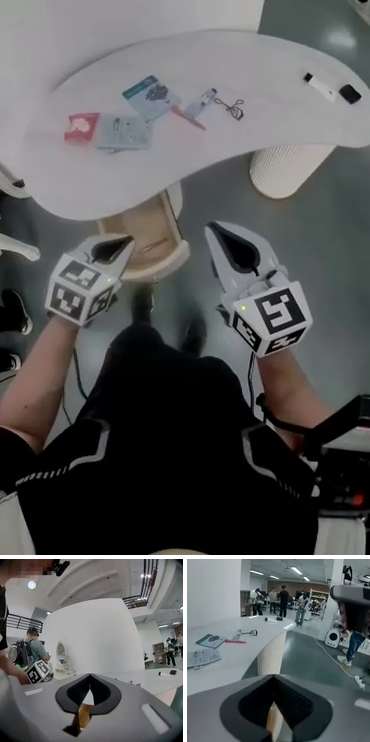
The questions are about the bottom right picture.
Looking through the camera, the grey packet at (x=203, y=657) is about 0.32 meters away.
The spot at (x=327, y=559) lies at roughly 2.10 meters from the camera.
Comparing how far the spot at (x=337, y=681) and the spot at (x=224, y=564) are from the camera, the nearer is the spot at (x=224, y=564).
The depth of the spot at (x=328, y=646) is 2.03 meters.
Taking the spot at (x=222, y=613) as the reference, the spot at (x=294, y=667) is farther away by 0.75 meters.
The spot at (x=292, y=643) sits 2.00 meters from the camera.
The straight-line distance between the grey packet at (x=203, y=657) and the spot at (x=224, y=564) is 0.72 meters.
